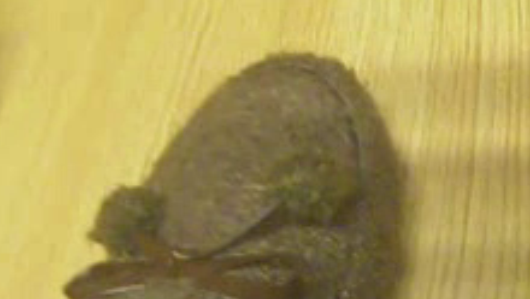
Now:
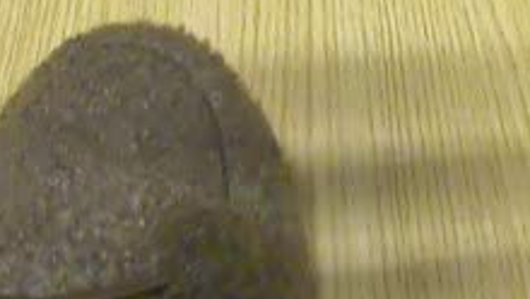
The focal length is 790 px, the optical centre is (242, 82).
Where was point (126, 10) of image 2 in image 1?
out of view
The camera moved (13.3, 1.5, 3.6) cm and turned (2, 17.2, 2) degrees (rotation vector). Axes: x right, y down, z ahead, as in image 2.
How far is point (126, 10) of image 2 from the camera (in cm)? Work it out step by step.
Same point in image 1: out of view, so can't triangulate
Estimated depth ≈ 28.4 cm
